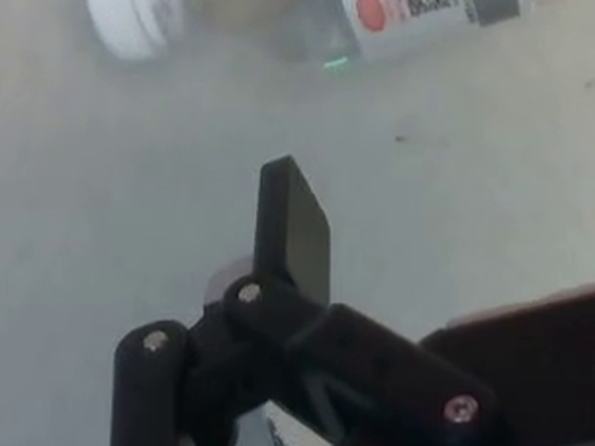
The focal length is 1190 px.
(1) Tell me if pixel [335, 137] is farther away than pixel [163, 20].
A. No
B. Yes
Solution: B
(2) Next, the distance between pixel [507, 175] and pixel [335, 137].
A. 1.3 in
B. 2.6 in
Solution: B
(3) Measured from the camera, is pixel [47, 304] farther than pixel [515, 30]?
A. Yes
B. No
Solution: A
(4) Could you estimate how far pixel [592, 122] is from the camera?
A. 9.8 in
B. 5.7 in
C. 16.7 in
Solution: C
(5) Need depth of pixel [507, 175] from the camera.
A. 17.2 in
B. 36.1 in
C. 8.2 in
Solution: A
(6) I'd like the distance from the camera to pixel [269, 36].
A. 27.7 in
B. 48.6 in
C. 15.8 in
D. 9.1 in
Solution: C
